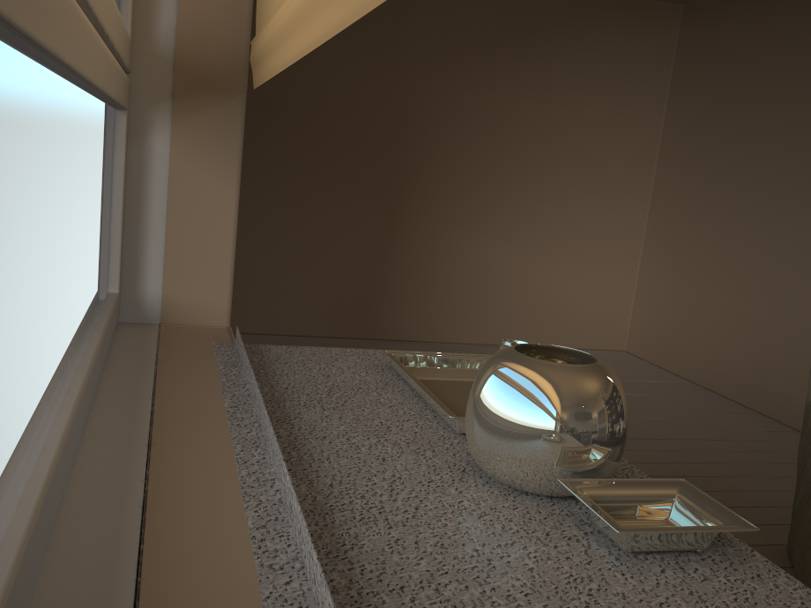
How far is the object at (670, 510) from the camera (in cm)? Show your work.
Edge pixels: (560, 480), (757, 529)
Real span ≈ 26.2 cm
Span in the image = √((757 - 560)² + (529 - 480)²) = 203 px
Focal length ≈ 780 px
Distance = focal length × real span / span in the image = 780 × 26.2 / 203 = 100.7 cm
